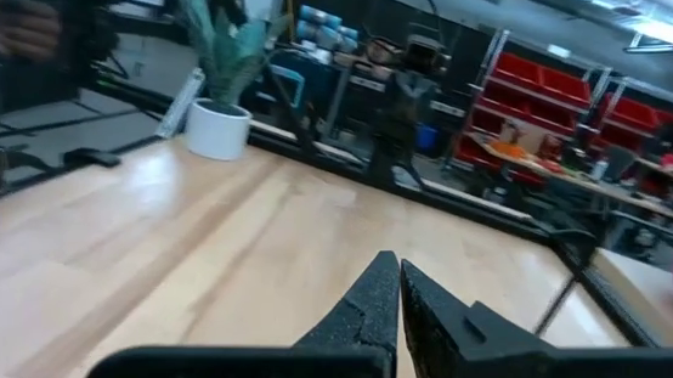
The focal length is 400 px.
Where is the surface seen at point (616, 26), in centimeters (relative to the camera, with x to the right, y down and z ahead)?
(287.0, -167.0, 394.2)

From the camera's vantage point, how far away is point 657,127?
3286mm

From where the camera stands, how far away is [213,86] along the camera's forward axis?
2.025 feet

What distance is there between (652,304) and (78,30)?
907 mm

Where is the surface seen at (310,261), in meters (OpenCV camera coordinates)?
(-0.028, 0.081, 0.438)

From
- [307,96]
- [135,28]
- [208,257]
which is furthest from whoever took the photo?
[307,96]

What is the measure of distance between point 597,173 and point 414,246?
3258 millimetres

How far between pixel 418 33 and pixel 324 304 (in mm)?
442

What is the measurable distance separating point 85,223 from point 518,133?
3139 mm

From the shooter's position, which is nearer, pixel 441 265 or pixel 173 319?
pixel 173 319

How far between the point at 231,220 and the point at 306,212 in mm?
118

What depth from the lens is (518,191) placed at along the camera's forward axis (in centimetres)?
294.8

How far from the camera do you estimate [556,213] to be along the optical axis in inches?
126.72

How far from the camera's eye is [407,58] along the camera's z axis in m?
0.582

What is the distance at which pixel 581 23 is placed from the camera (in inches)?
157.63

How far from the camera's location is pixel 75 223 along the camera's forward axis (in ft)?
1.247

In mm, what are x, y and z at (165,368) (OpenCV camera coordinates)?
(-16, 17, 37)

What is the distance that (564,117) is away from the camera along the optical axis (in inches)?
137.13

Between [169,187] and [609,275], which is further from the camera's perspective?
[169,187]

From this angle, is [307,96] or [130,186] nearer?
[130,186]

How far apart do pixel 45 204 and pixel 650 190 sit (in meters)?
4.106

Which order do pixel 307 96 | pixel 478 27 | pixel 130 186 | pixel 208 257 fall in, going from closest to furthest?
pixel 208 257 → pixel 130 186 → pixel 307 96 → pixel 478 27

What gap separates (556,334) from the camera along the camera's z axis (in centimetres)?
45.0
